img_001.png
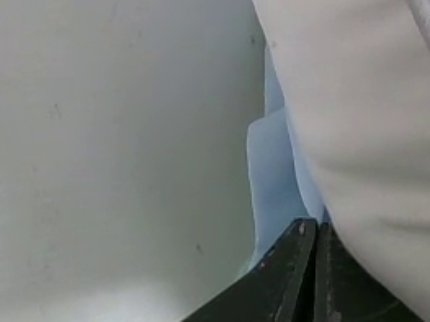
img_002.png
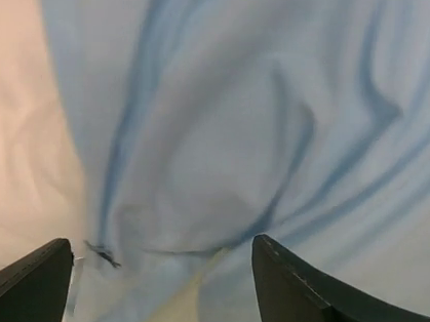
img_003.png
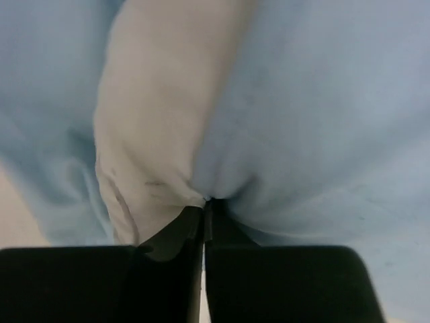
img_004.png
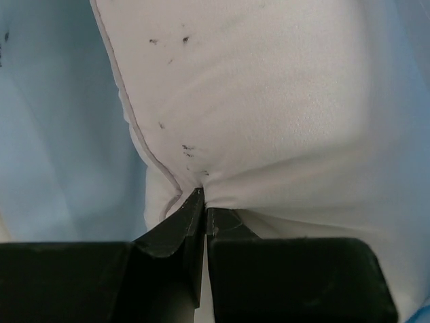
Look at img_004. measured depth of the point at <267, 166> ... 10.7 centimeters
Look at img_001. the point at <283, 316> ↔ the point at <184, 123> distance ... 18.5 centimeters
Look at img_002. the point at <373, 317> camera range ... 7.5 centimeters
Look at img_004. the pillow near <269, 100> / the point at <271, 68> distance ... 1.2 centimeters
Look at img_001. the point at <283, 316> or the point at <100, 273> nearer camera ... the point at <283, 316>
